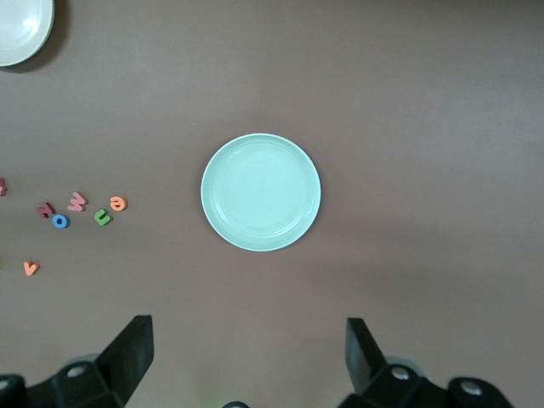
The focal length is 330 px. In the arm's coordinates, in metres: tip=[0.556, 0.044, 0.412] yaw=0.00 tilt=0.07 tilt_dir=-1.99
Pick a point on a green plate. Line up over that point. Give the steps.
Green plate: at (262, 193)
Where the gripper would land: (272, 196)
Offset right in the image: about -0.017 m
Offset up in the image: about 0.006 m
Image right, in the arm's axes = (cos(yaw), sin(yaw)) = (cos(0.00), sin(0.00)) = (1.000, 0.000)
Image up, in the arm's axes = (-sin(yaw), cos(yaw)) = (0.000, 1.000)
Move = offset right * image right + offset up * image up = -0.017 * (1.000, 0.000) + 0.006 * (0.000, 1.000) = (-0.017, 0.006) m
Target = tip + move = (0.556, 0.044) + (-0.017, 0.006) = (0.539, 0.050) m
Distance to move = sqrt((-0.017)^2 + 0.006^2) = 0.018 m
Lined up before the move (within 0.02 m)? 0.018 < 0.02, so yes
